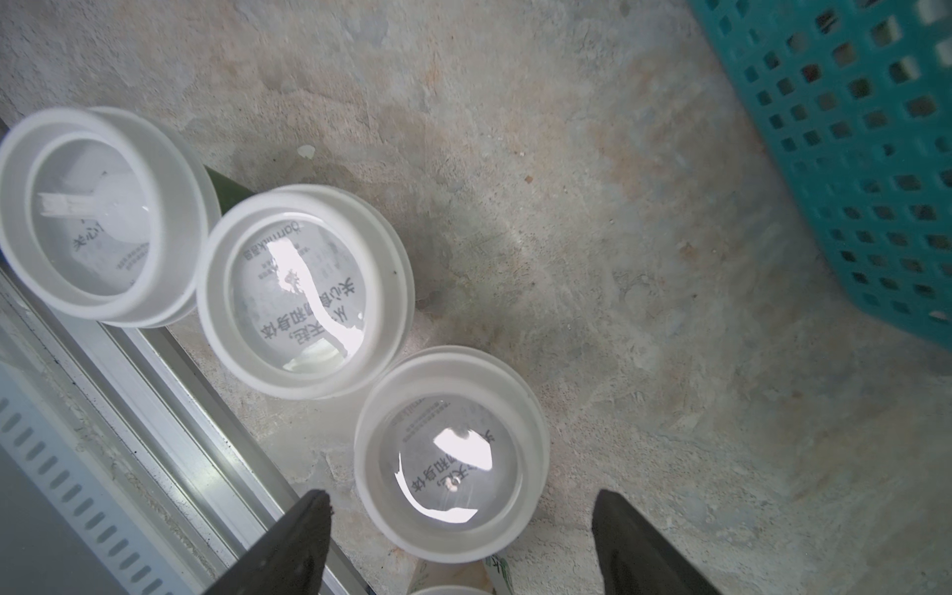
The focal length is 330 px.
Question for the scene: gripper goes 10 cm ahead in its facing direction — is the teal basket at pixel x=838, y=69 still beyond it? No
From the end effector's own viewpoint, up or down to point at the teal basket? Up
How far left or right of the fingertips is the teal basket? Right: 11.9 cm
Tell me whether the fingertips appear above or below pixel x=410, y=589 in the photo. Above
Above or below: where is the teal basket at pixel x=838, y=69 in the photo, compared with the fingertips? Above
